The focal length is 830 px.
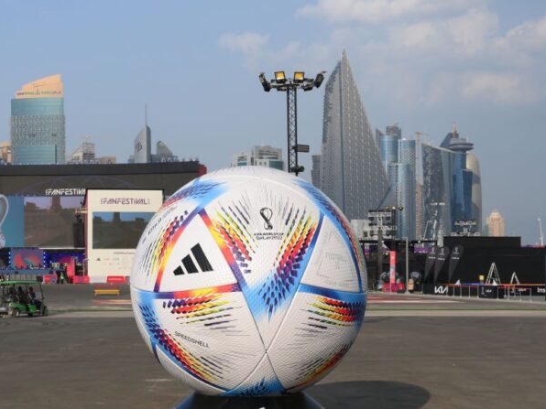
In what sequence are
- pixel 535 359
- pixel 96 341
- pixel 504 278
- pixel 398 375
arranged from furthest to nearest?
1. pixel 504 278
2. pixel 96 341
3. pixel 535 359
4. pixel 398 375

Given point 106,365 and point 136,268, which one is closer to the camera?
point 136,268

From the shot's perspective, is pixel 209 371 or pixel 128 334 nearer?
pixel 209 371

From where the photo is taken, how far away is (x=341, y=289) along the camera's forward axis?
7.47 meters

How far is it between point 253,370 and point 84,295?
58.3 metres

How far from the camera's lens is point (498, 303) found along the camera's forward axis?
176ft

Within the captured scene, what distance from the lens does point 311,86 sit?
28.4m

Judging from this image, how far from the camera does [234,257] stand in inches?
277

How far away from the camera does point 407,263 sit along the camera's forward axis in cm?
7287

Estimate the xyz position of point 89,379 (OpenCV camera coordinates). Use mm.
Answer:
(-3678, 3505, 16589)

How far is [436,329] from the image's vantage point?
3032cm

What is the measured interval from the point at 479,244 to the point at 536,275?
6357 mm

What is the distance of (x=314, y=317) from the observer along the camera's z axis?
23.7ft

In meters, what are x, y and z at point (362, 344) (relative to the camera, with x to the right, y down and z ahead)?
(2.61, 4.10, 24.48)

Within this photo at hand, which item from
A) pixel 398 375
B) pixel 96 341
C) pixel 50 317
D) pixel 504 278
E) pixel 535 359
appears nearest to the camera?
pixel 398 375

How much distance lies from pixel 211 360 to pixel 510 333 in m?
23.5

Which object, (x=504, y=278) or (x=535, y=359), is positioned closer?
(x=535, y=359)

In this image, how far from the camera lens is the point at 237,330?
276 inches

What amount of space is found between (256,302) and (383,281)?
2923 inches

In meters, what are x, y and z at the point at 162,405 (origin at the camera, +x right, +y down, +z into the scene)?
(-1.76, 3.22, 13.28)

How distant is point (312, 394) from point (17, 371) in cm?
744

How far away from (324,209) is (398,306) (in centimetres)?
4151

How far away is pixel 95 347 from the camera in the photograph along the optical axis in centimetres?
2341
